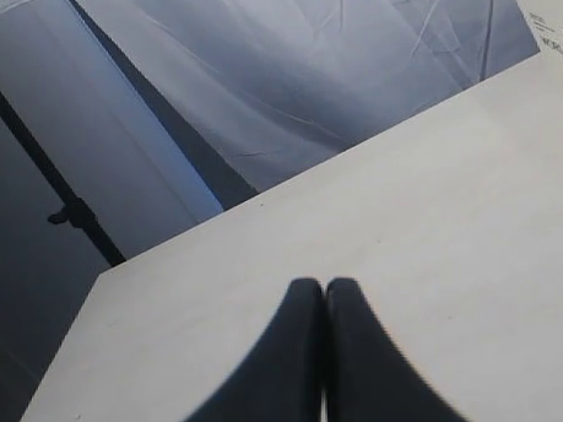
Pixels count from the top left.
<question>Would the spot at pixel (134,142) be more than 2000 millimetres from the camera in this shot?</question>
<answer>nope</answer>
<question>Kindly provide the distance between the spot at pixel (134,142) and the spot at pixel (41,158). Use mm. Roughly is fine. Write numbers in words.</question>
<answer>two hundred fifty-six millimetres</answer>
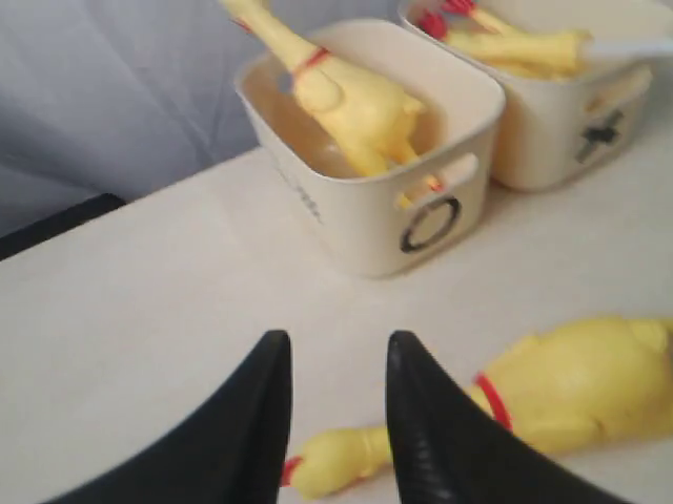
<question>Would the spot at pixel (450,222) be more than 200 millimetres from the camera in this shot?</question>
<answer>yep</answer>
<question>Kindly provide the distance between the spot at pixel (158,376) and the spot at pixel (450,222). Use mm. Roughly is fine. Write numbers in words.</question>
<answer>two hundred ninety-five millimetres</answer>
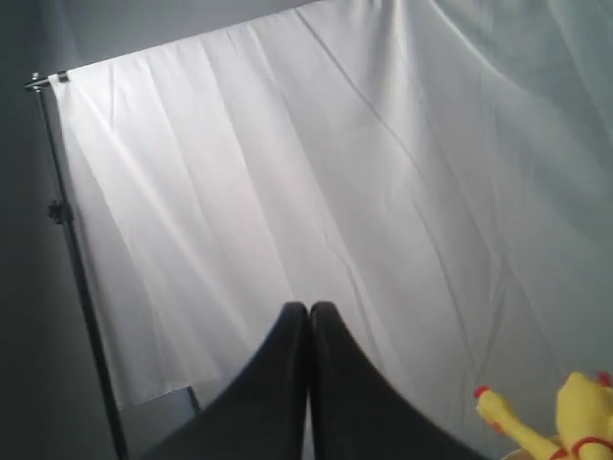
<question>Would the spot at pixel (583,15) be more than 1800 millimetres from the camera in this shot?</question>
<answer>nope</answer>
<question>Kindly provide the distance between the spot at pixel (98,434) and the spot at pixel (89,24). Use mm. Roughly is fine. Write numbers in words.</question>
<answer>eight hundred seventy-two millimetres</answer>
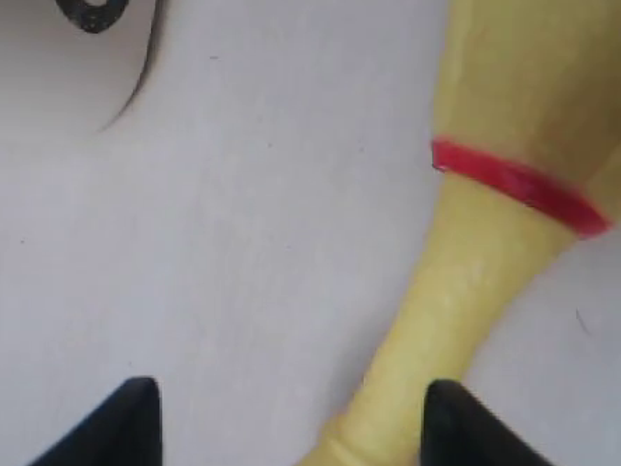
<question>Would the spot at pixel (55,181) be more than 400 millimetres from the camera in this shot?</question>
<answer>nope</answer>
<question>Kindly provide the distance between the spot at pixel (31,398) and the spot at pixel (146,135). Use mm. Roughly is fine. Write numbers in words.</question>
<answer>one hundred twenty-two millimetres</answer>
